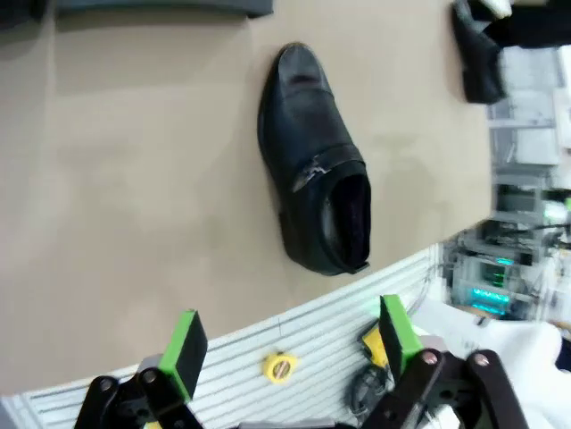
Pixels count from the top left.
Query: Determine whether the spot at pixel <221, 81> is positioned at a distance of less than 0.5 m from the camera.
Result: yes
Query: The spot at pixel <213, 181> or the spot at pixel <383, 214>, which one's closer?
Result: the spot at pixel <213, 181>
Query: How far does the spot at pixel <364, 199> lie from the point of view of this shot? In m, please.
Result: 0.348 m
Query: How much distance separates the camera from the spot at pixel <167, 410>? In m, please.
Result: 0.086 m
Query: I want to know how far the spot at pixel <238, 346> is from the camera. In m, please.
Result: 0.541 m
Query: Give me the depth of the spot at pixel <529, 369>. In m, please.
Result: 0.496 m
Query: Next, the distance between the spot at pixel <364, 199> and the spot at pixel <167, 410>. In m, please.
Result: 0.301 m
